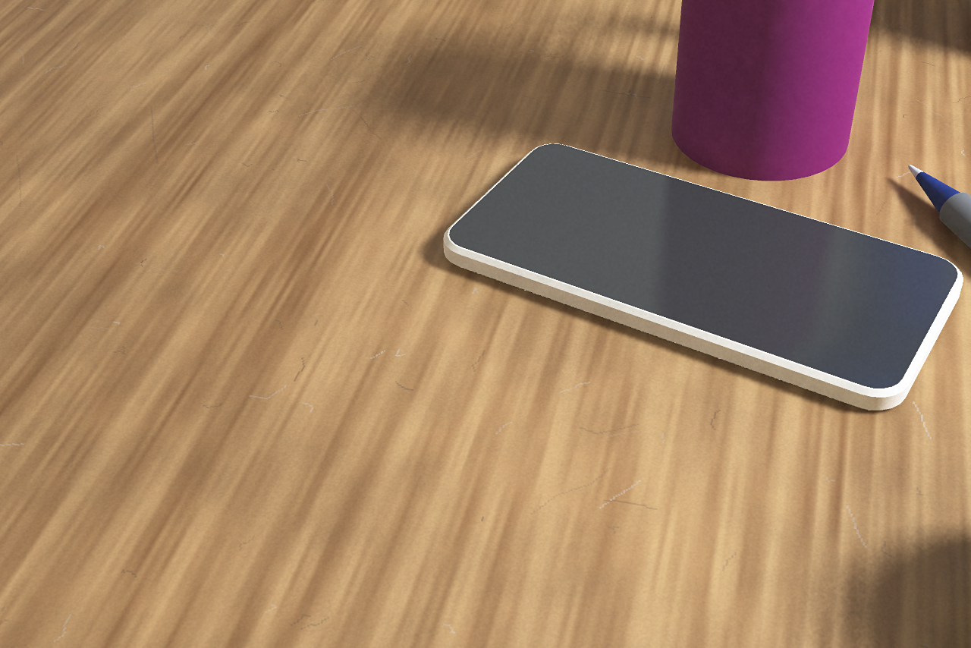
[request] Would you say pixel x=828, y=137 sits under 1 m away from the camera? Return a boolean.
[reply] true
[request] Please report the distance between the lens and the phone @ x=713, y=272. [meters]
[reply] roughly 0.427 m
[request] Does pixel x=495, y=475 appear closer to the camera than pixel x=793, y=87 in this picture? Return a boolean.
[reply] true
[request] What is the Euclidean distance between pixel x=666, y=268 and pixel x=793, y=87? [meters]
[reply] roughly 0.083 m
[request] How far back from the lens is pixel x=474, y=262? [meters]
[reply] roughly 0.438 m
[request] Please compute the straight-line distance between pixel x=828, y=137 and the phone @ x=713, y=272. [meters]
[reply] roughly 0.086 m
